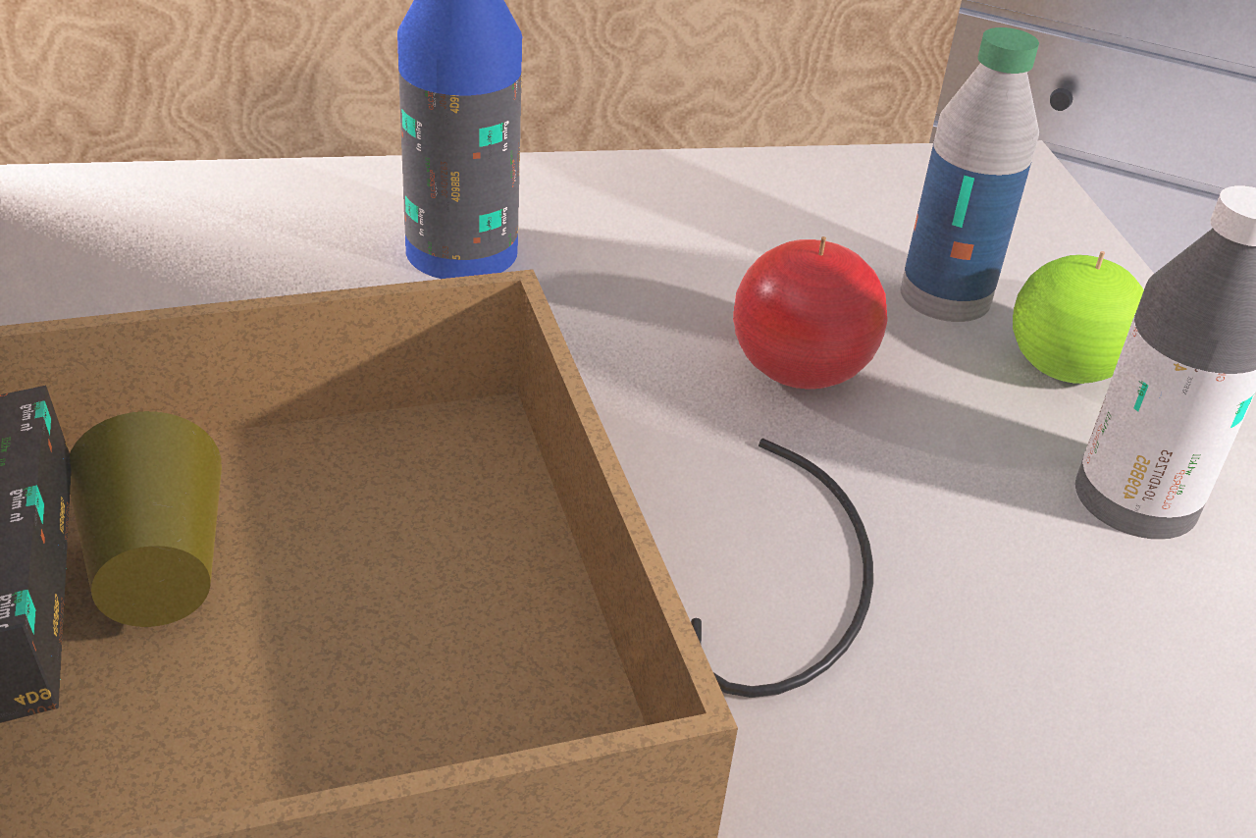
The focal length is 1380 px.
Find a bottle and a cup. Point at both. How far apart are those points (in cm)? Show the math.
Bottle: pixel (1178, 383), depth ~ 63.5 cm
Cup: pixel (146, 515), depth ~ 56.8 cm
Difference across the image ~ 45.4 cm
Depth difference = 63.5 - 56.8 = 6.7 cm
Distance = sqrt(difference across the image**2 + depth difference**2) = sqrt(45.4**2 + 6.7**2) = 45.9 cm
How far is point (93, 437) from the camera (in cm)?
60.0
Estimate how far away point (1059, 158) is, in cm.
177.4
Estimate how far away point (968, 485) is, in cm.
71.3
